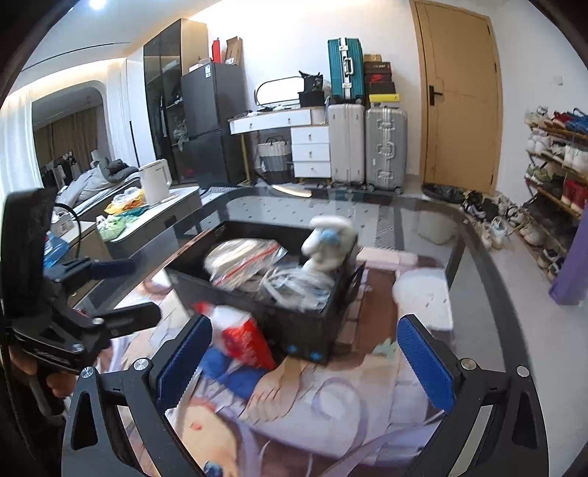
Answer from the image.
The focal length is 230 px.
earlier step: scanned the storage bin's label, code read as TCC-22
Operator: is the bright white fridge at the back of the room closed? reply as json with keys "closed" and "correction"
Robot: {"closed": true, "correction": "the fridge is dark, not bright white"}
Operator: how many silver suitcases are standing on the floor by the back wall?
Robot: there are two silver suitcases standing on the floor.
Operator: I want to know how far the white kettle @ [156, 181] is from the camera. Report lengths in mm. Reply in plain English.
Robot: The white kettle @ [156, 181] is at a depth of 949 millimetres.
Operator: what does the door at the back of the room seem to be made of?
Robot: light brown wood
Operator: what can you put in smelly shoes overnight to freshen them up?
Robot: a bit of baking soda
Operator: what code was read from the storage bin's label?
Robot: the code read from the label was TCC-22.
